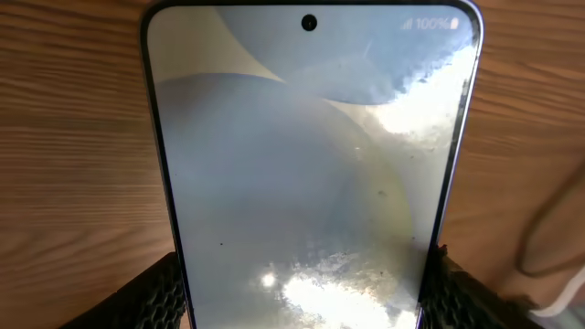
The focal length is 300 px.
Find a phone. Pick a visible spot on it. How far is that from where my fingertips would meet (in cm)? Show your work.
Where the fingertips would meet: pixel (290, 270), depth ≈ 9.5 cm
Phone: pixel (309, 91), depth ≈ 7.1 cm
Forward = object depth - fingertip depth = 7.1 - 9.5 = -2.4 cm
Right of the fingertips ≈ 0.5 cm
Down from the fingertips ≈ -5.1 cm
Straight-line distance = √(forward² + right² + down²) = √((-2.4)² + 0.5² + (-5.1)²) = 5.7 cm
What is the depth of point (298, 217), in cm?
8.3
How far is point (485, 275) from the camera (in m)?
0.44
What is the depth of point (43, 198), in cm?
20.2
